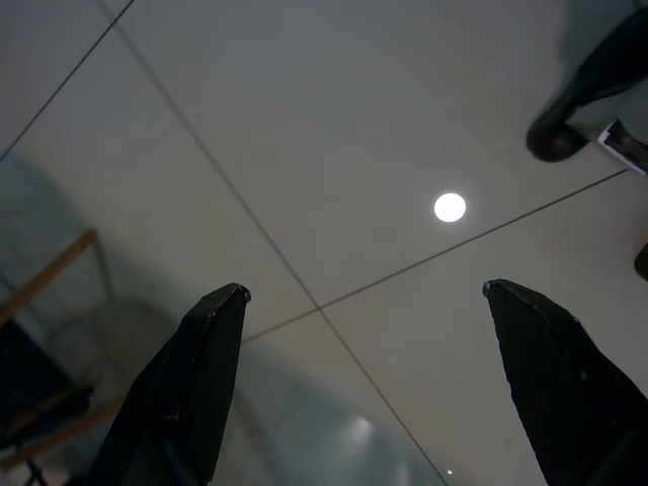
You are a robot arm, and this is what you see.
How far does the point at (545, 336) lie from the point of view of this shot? 83 mm
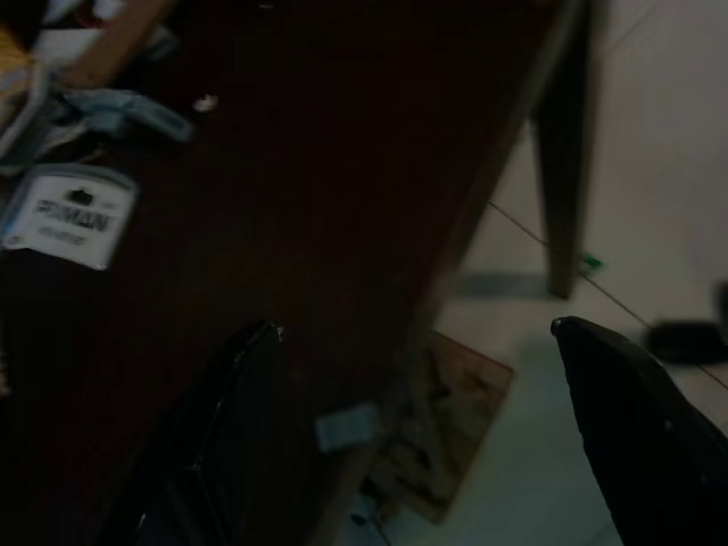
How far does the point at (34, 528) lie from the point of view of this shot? 209 mm
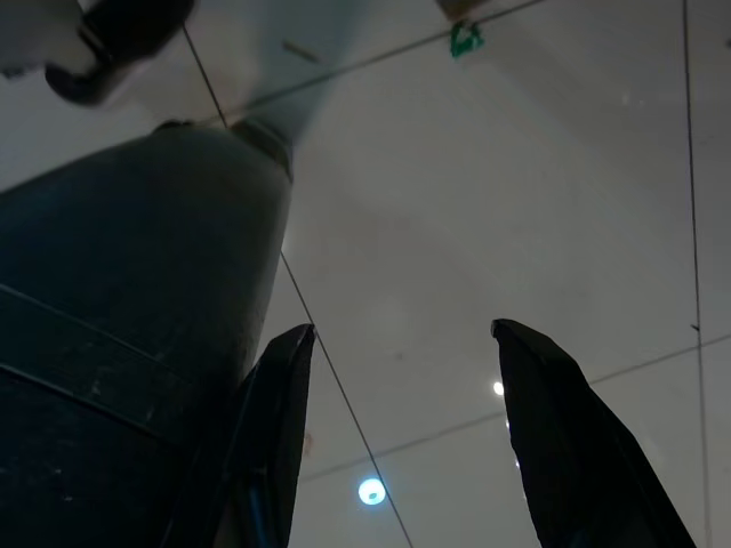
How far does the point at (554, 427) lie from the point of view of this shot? 77 mm
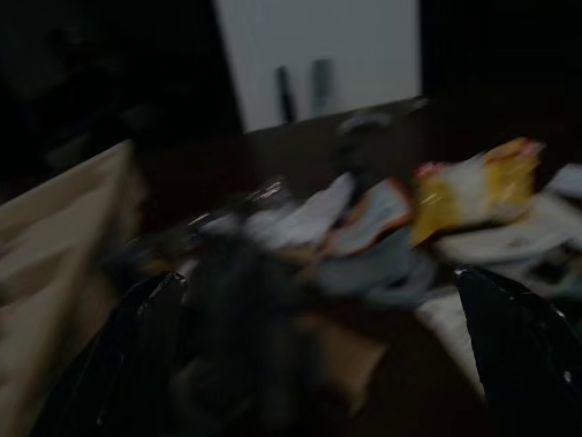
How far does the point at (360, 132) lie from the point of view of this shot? 711 mm
